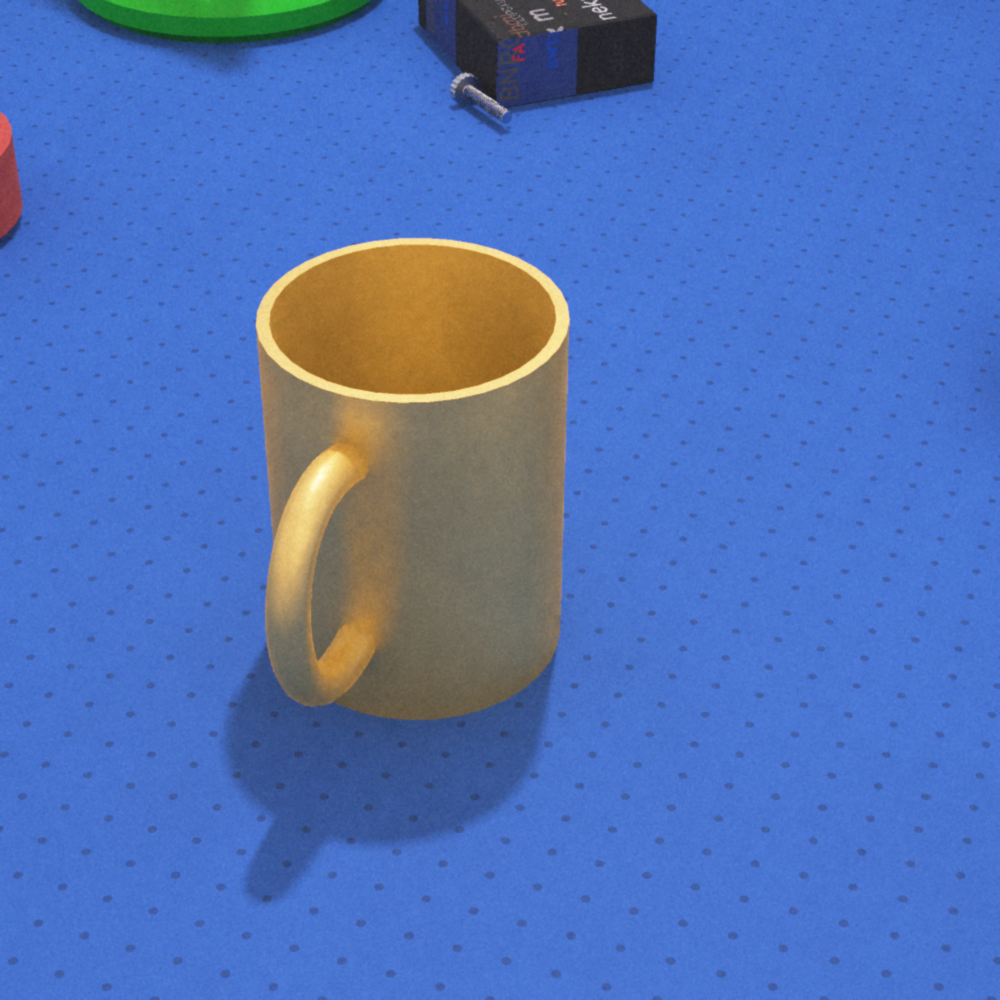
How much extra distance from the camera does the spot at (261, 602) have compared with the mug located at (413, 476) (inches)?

3.1

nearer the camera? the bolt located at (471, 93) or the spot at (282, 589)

spot at (282, 589)

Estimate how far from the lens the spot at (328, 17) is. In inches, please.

32.2

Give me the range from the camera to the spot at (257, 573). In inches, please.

21.3

